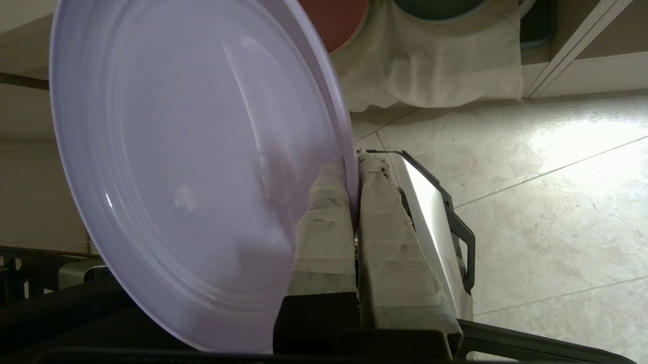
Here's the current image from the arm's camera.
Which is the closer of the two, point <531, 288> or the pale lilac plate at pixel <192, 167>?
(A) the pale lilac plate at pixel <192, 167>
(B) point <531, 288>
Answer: (A)
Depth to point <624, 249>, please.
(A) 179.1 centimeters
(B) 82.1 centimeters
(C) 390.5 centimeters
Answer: (B)
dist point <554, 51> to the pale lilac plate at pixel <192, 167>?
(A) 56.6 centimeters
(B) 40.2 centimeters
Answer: (A)
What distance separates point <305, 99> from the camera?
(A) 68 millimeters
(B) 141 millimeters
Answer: (B)
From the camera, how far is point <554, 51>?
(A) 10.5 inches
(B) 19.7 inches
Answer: (B)
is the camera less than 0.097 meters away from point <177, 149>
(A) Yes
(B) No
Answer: (B)
